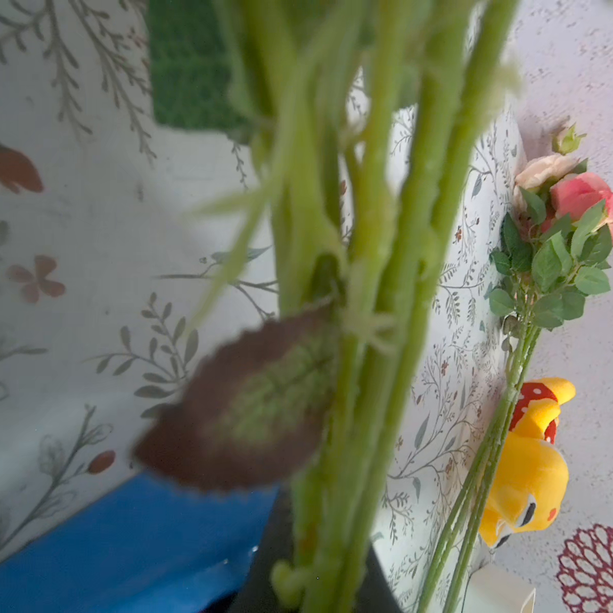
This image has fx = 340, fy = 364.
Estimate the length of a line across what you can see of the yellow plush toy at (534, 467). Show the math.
Physical size ≈ 19.2 cm
Opposite edges: (515, 532), (561, 378)
Size in pixels = √((561 - 515)² + (532 - 378)²) = 161 px
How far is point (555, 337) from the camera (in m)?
0.626
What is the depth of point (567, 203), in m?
0.385
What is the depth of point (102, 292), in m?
0.096
